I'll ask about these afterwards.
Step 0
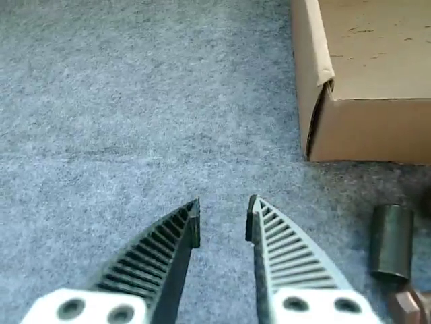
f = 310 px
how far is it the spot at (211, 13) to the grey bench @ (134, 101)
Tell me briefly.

It comes to 3.8 inches.

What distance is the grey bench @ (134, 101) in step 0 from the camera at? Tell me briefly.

8.2 inches from the camera.

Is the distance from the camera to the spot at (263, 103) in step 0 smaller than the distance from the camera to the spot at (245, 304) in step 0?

No.

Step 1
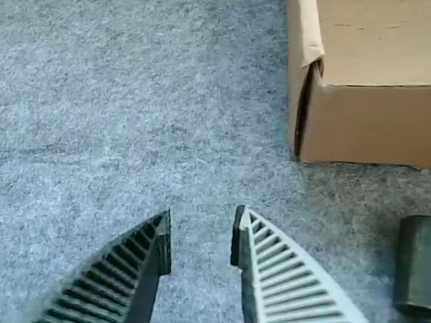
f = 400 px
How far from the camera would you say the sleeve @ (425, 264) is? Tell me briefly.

It's roughly 5.7 inches from the lens.

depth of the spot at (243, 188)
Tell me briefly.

Looks like 6.8 inches.

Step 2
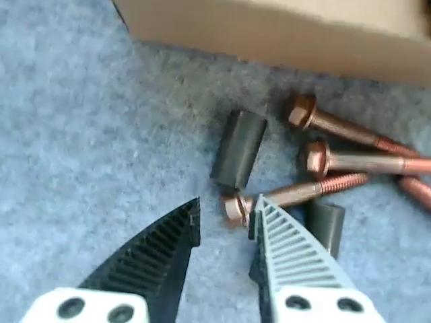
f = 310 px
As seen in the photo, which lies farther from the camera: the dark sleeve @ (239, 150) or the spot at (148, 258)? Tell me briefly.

The dark sleeve @ (239, 150) lies farther out.

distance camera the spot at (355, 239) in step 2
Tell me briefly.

About 6.0 inches.

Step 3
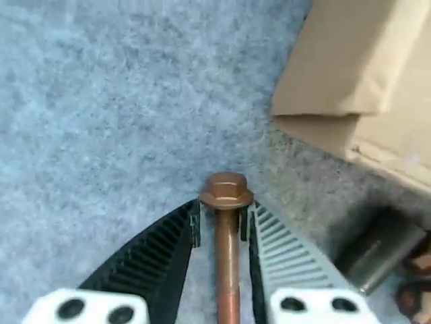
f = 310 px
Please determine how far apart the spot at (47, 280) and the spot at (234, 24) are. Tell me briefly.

I'd say 4.6 inches.

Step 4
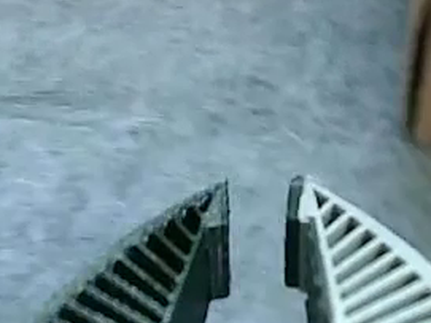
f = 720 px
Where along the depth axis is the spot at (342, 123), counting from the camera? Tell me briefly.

I'd estimate 7.8 inches.

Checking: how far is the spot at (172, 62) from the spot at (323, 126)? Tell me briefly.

About 1.9 inches apart.

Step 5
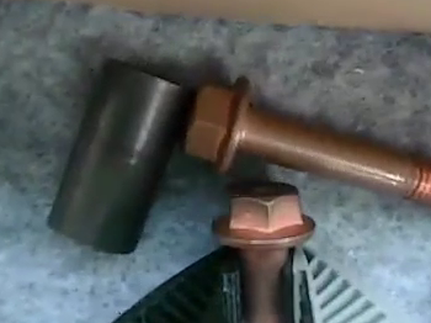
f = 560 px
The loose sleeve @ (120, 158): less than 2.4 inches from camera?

No.

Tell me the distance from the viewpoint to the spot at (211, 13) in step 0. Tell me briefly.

About 9.5 inches from the camera.

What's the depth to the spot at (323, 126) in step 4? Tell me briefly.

Somewhere near 7.8 inches.

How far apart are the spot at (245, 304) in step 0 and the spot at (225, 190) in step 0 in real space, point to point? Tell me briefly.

approx 2.3 inches

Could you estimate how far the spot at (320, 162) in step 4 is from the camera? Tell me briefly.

It's 7.6 inches away.

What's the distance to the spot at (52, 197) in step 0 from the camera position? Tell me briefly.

7.1 inches from the camera.

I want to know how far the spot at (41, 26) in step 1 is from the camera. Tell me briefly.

Somewhere near 8.7 inches.

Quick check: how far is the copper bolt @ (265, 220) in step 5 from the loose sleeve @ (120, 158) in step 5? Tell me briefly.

My estimate is 1.1 inches.

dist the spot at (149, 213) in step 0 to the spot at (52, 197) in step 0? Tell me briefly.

approx 2.4 inches

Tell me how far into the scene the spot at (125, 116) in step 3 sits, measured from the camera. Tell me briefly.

About 4.3 inches from the camera.

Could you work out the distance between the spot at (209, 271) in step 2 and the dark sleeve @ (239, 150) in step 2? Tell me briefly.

Looks like 2.3 inches.

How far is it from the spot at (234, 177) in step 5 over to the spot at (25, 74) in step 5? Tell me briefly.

Approximately 1.7 inches.

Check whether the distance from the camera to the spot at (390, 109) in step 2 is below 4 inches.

No.

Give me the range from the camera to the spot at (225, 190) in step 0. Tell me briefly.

Roughly 6.7 inches.

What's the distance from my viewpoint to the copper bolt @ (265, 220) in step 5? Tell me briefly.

I'd estimate 3.9 inches.

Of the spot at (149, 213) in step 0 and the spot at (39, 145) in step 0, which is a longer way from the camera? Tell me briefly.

Farther: the spot at (39, 145) in step 0

